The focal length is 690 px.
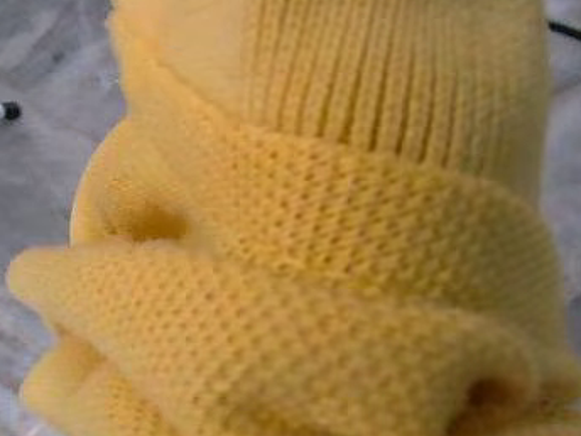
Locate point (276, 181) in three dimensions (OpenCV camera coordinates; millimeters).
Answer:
(-1, -3, 57)

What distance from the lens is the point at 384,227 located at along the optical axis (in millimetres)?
57

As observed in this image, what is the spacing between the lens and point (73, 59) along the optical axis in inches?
44.43

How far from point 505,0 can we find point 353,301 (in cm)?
3.2

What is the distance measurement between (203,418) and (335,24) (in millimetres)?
35

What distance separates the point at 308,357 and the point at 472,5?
0.035 meters

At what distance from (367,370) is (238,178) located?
1.9cm

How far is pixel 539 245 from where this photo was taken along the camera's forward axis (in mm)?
67

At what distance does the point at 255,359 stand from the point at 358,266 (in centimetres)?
1.1

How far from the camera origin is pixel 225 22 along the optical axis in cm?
6.1

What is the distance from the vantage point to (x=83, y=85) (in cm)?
109.4

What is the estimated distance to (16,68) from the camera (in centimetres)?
110.8

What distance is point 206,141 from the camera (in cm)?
6.1

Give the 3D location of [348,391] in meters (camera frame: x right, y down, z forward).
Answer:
(0.005, 0.015, 0.057)

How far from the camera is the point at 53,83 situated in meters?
1.092

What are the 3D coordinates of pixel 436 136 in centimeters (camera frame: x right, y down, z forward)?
(1.2, -0.7, 6.0)

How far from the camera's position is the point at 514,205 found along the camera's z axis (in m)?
0.063

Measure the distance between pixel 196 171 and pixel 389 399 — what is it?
2.6 centimetres
